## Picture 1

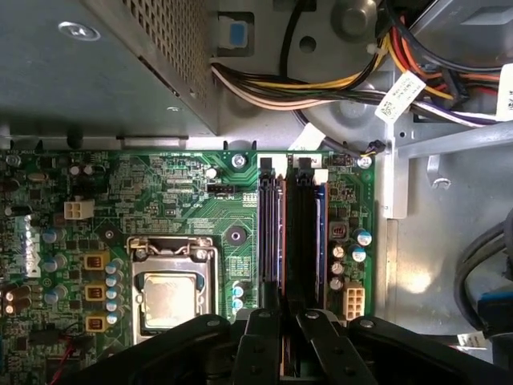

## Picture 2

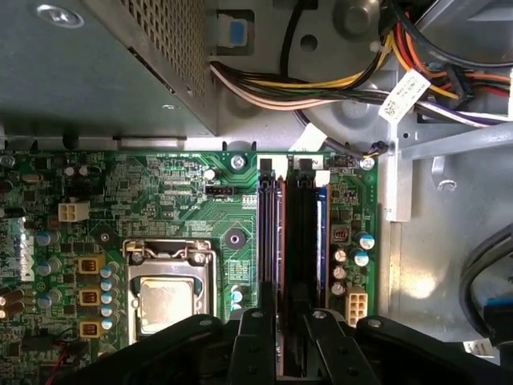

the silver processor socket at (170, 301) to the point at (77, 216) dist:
0.07 meters
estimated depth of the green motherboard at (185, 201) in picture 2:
0.18 meters
